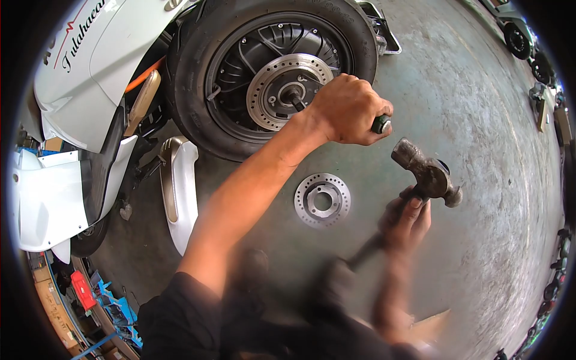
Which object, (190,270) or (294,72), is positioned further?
(294,72)

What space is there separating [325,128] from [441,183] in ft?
0.52

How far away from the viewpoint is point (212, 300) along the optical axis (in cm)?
17.2

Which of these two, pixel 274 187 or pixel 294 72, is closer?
pixel 274 187

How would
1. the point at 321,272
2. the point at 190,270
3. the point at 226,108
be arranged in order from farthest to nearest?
the point at 321,272 → the point at 226,108 → the point at 190,270

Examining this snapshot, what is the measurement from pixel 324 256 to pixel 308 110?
0.48 metres

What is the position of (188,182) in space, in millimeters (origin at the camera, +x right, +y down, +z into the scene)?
(-381, -17, 576)

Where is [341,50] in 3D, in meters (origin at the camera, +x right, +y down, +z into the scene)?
(0.099, -0.292, 0.304)

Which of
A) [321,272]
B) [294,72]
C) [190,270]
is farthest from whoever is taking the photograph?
[321,272]

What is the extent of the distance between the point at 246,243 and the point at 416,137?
2.334 feet

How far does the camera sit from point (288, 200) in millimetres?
584

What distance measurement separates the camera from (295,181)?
0.58 m

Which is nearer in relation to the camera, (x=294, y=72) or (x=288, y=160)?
(x=288, y=160)

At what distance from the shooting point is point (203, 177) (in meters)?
0.61

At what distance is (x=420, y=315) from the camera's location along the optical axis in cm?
49.5

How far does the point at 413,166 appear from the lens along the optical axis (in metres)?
0.19

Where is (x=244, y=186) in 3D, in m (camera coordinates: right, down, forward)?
(-0.065, -0.001, 0.232)

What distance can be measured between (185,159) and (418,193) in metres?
0.68

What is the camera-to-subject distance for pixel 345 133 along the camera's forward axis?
214mm

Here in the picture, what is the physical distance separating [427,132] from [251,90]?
62.0cm

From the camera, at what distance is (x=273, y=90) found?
300mm

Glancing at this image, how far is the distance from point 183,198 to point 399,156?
2.084 ft

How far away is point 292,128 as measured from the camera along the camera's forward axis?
227 millimetres
